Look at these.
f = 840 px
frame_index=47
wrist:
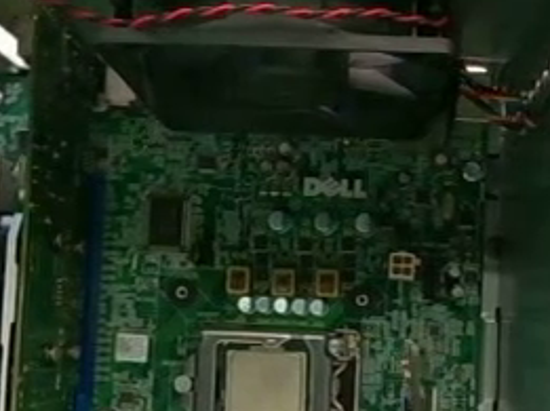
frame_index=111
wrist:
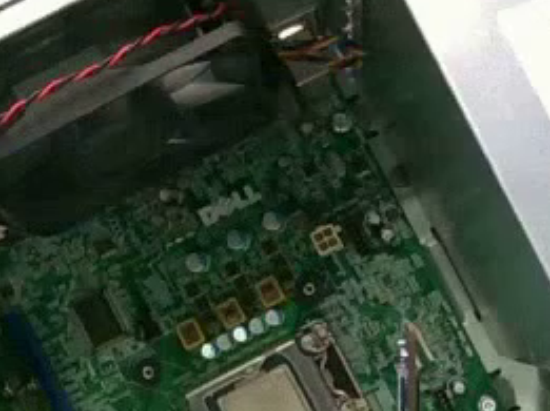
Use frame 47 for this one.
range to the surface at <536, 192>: 284 mm.
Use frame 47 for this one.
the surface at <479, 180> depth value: 347 mm.
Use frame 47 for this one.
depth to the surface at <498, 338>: 339 mm.
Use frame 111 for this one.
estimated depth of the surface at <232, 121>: 271 mm.
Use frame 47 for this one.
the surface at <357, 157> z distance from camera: 352 mm.
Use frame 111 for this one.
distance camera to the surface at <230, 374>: 340 mm.
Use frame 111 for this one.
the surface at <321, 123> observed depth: 355 mm.
